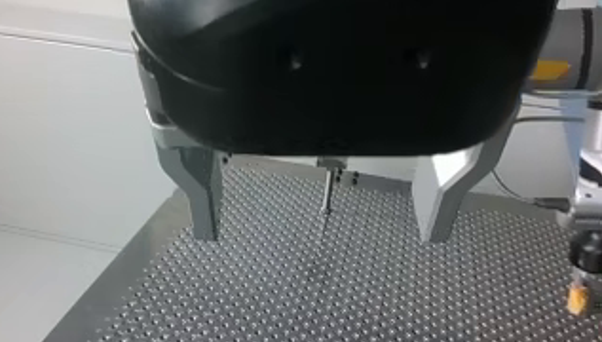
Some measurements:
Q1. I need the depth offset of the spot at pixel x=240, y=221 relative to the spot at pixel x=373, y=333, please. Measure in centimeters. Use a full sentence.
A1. Relative to the camera, the spot at pixel x=240, y=221 is deeper than the spot at pixel x=373, y=333 by 19.4 cm.

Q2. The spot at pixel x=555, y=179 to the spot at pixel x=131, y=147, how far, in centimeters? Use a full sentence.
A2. A string stretched from the spot at pixel x=555, y=179 to the spot at pixel x=131, y=147 would measure 128.3 cm.

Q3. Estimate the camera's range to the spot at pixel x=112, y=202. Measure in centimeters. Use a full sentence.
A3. The spot at pixel x=112, y=202 sits 193.7 cm from the camera.

